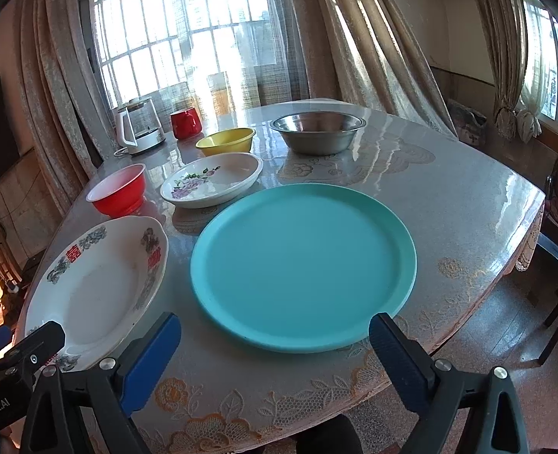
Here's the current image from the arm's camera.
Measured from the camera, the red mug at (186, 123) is 61 cm away.
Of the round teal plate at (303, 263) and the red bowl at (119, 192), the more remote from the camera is the red bowl.
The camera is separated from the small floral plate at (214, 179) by 36 cm.
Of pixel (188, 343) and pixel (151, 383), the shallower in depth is pixel (151, 383).
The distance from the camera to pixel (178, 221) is 29 cm.
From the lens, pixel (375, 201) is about 24 cm away.
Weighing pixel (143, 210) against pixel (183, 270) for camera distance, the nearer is pixel (183, 270).
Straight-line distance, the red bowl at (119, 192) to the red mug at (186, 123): 41 cm.
